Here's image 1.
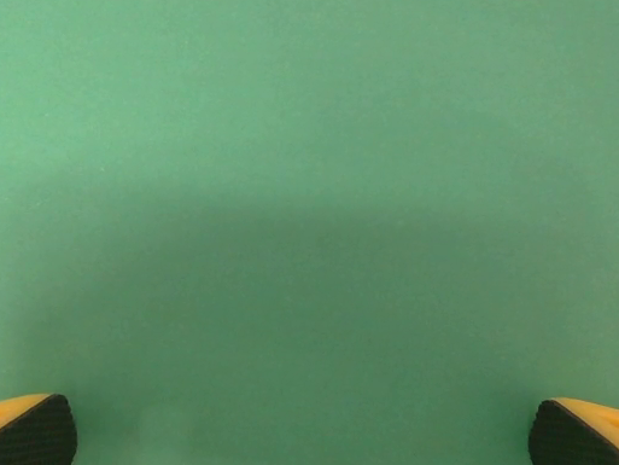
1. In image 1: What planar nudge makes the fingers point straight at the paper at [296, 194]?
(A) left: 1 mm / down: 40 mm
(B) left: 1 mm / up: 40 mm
B
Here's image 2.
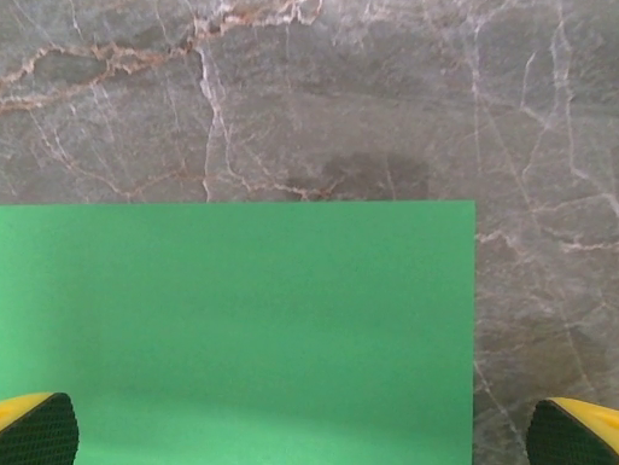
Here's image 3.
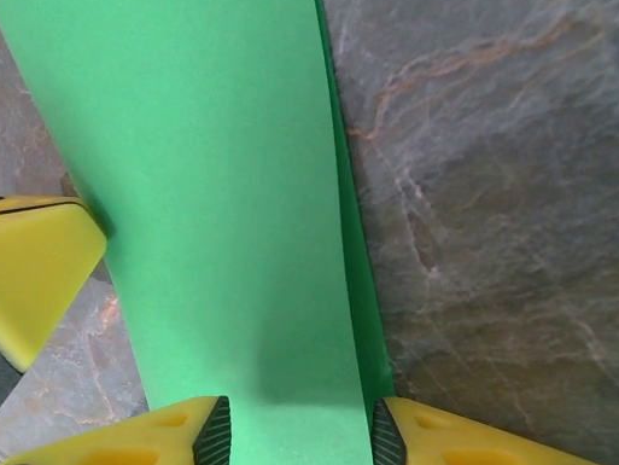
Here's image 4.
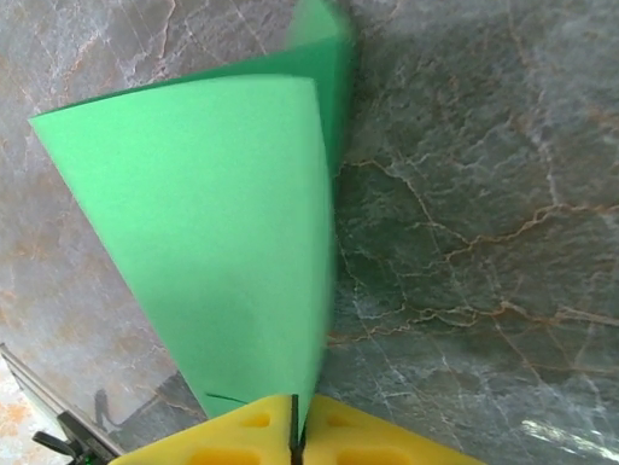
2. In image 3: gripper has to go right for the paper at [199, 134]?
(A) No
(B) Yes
A
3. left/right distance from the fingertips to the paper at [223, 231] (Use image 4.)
left: 20 mm
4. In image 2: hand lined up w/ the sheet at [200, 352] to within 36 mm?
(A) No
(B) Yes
B
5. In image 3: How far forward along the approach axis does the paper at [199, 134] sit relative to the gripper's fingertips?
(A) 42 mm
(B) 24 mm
B
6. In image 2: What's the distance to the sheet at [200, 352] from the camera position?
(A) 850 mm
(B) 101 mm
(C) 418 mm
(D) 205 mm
B
